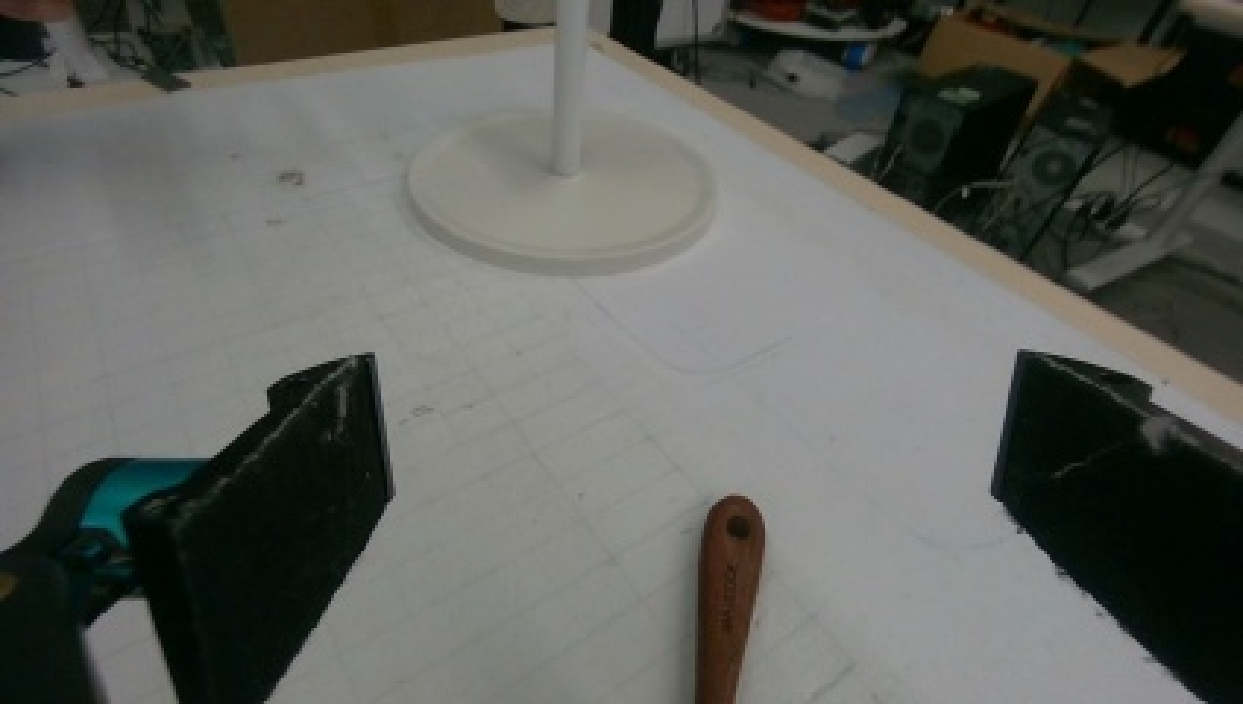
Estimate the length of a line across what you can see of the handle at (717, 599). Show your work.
True size ≈ 1.9 cm
Edges: (698, 597), (753, 603)
Apparent size = √((753 - 698)² + (603 - 597)²) = 55 px
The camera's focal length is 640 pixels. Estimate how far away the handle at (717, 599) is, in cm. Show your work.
Distance from the camera = focal length · true size / apparent size = 640 · 1.9 / 55 = 22.1 cm
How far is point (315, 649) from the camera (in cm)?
20.6
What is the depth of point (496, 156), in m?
0.441
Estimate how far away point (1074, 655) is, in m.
0.225
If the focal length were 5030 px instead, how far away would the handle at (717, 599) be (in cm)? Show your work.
Distance from the camera = focal length · true size / apparent size = 5030 · 1.9 / 55 = 173.8 cm
